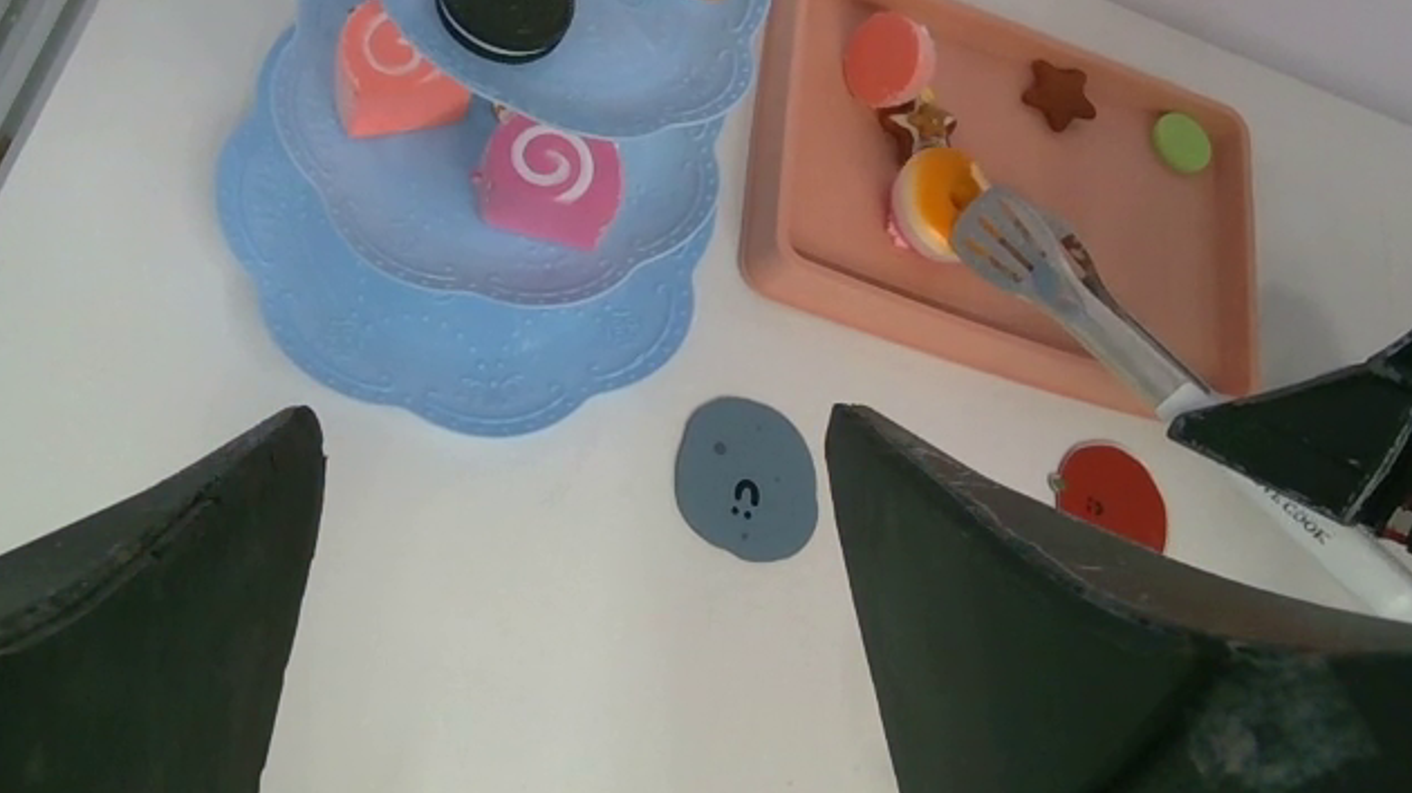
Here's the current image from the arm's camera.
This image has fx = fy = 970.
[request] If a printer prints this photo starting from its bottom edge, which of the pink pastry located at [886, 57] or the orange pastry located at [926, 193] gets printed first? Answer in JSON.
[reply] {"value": "the orange pastry"}
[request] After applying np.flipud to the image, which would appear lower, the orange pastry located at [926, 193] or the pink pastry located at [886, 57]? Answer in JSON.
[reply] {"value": "the pink pastry"}
